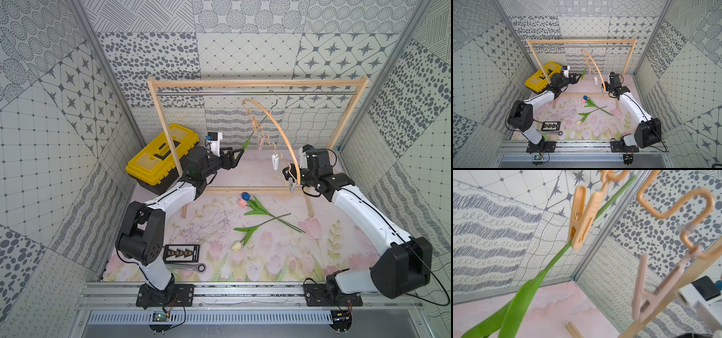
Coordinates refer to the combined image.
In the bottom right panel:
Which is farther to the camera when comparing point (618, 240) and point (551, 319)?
point (618, 240)

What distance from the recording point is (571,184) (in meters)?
0.46

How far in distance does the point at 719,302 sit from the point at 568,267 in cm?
56.7

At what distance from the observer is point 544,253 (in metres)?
0.55

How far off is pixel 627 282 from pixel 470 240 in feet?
2.02

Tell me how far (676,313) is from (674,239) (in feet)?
0.87

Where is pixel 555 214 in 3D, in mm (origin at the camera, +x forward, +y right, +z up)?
(474, -99, 110)

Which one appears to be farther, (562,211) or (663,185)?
(663,185)

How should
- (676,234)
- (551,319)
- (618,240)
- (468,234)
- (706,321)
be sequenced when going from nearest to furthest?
(706,321) < (468,234) < (551,319) < (676,234) < (618,240)

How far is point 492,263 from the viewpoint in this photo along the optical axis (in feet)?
1.29

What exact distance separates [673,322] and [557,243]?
526 millimetres

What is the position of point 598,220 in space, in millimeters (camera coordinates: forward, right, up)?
(698, 40, 131)

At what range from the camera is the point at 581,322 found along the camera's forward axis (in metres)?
0.57

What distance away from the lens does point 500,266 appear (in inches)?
16.66

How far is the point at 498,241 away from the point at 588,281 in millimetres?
540

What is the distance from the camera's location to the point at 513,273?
486 millimetres

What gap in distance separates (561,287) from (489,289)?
0.976 feet

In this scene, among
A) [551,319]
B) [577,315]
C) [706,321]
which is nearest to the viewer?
[706,321]

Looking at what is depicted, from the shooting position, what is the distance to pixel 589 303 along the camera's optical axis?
70.6 centimetres

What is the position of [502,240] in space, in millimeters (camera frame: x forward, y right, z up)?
(382, -217, 32)

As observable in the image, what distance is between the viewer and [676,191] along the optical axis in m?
0.66

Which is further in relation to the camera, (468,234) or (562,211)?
(562,211)

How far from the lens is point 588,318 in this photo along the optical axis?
61.4 cm
